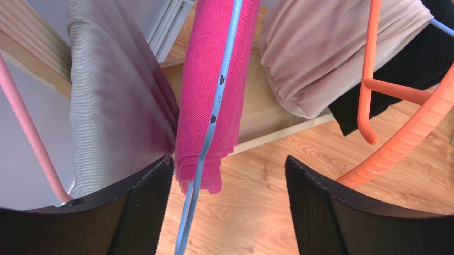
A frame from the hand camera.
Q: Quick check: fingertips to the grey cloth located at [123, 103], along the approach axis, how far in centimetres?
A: 6.7 centimeters
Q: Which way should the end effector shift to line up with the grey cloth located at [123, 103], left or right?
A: Left
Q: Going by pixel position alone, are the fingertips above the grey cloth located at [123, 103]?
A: No
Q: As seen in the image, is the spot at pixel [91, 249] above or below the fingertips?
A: Below
